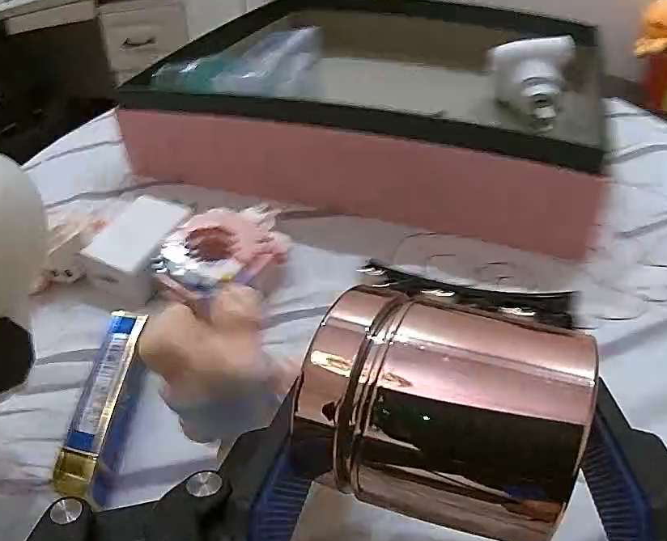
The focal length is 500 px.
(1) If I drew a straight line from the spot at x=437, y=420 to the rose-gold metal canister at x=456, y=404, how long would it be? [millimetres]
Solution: Just about 4 millimetres.
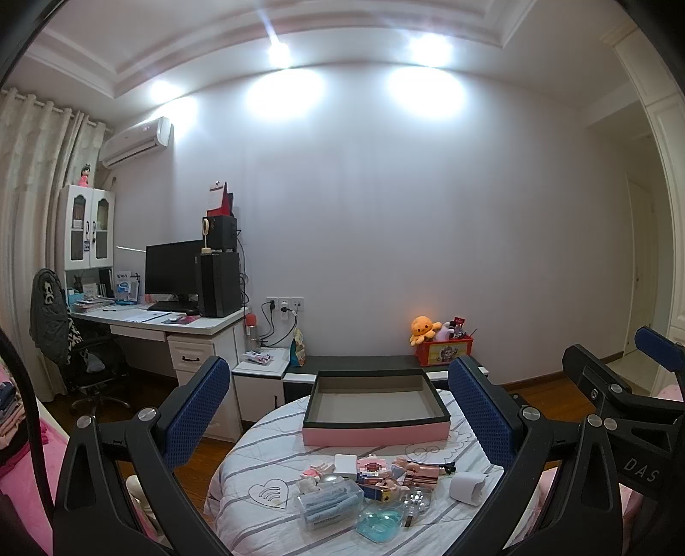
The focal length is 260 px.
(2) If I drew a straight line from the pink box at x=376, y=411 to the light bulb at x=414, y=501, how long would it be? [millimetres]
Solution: Just about 266 millimetres.
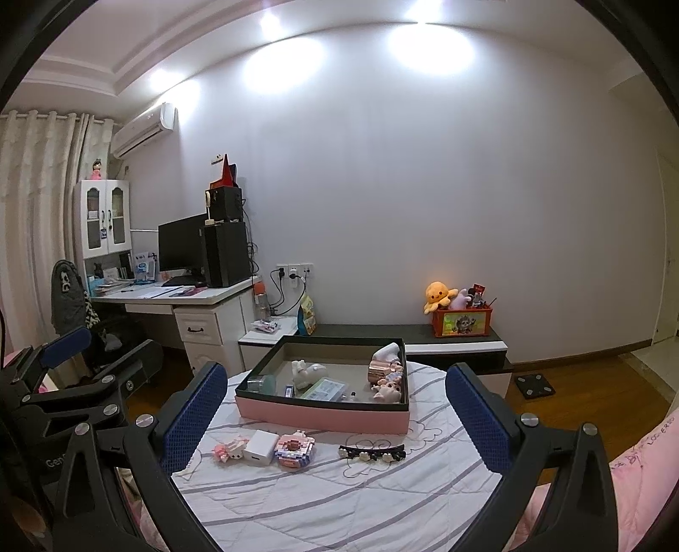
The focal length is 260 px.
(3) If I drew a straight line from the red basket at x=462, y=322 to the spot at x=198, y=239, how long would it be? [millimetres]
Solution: Just about 1663 millimetres.
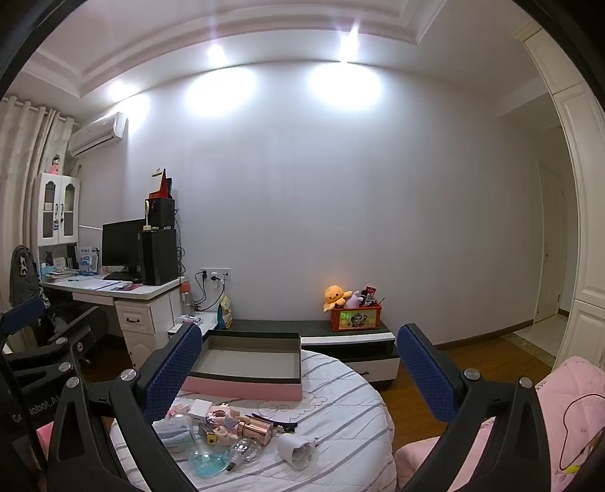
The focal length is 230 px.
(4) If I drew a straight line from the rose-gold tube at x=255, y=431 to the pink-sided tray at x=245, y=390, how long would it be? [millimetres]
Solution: Just about 126 millimetres.
